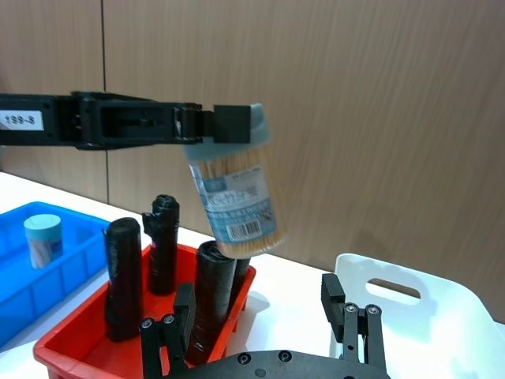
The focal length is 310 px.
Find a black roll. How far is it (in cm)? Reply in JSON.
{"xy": [123, 302], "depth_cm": 38.0}
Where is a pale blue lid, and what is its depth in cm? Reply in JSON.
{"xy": [41, 227], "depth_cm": 47.2}
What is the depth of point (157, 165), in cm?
67.2
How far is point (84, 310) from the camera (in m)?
0.360
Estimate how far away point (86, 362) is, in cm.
37.2
